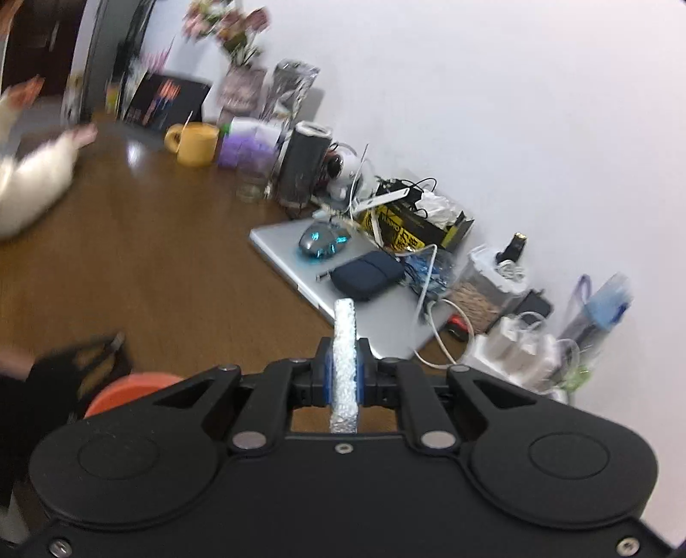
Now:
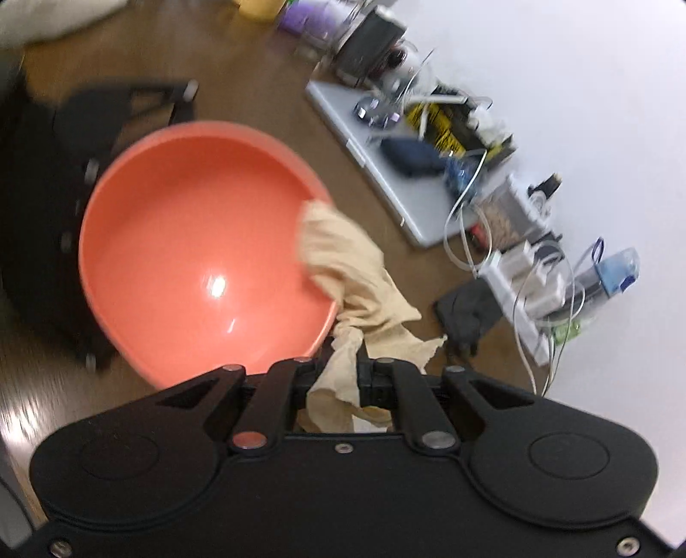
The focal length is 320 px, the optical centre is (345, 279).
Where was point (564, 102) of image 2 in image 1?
[505, 151]
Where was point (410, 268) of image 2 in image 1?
hidden
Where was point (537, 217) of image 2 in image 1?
[510, 286]
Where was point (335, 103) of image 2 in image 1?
[279, 247]
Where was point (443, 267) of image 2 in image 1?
hidden
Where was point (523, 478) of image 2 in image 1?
on the gripper
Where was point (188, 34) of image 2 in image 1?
[131, 205]
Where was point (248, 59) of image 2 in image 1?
[190, 219]
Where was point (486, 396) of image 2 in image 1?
on the gripper
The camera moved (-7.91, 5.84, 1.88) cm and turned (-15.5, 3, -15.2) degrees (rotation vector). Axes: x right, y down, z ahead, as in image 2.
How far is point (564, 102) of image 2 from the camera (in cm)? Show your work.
Match in image 1: (505, 151)
Lens distortion: too large to triangulate
Depth ≈ 45.3 cm
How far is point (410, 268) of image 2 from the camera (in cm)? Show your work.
Match in image 1: hidden, so can't triangulate
Depth ≈ 36.5 cm
